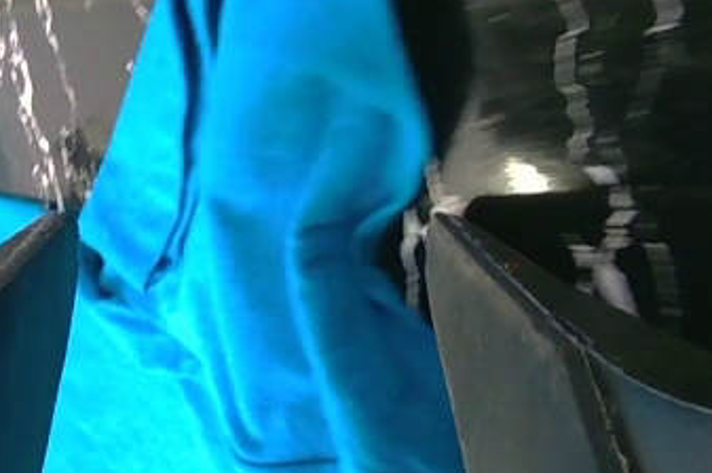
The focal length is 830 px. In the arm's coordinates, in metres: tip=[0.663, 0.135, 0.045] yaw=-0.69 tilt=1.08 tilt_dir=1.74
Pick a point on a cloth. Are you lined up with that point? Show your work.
Cloth: at (254, 461)
Going straight down, the gripper lands at: (319, 211)
Error right in the picture ≈ -0.019 m
Error up in the picture ≈ -0.066 m
Picture right, in the arm's axes = (cos(yaw), sin(yaw)) = (cos(-0.69), sin(-0.69)) = (0.771, -0.637)
Picture up, in the arm's axes = (-sin(yaw), cos(yaw)) = (0.637, 0.771)
Move = error right × picture right + error up × picture up = -0.019 × (0.771, -0.637) + (-0.066) × (0.637, 0.771) = (-0.057, -0.039) m
New position = tip + move = (0.663, 0.135) + (-0.057, -0.039) = (0.606, 0.096) m
Distance to move = √((-0.057)² + (-0.039)²) = 0.069 m
Lined up (within 0.02 m)? 0.069 ≥ 0.02, so no
